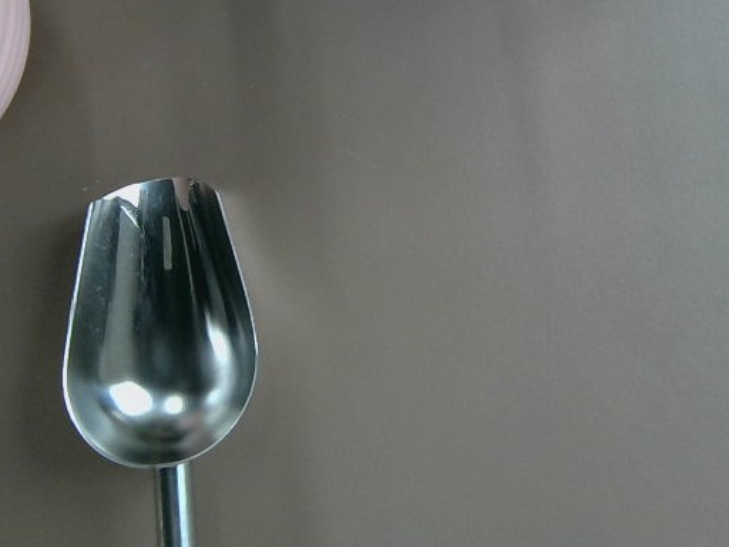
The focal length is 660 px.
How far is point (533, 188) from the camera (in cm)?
37.1
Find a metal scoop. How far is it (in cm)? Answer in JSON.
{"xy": [160, 318], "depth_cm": 34.3}
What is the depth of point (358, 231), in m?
0.37
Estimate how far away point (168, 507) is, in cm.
32.6
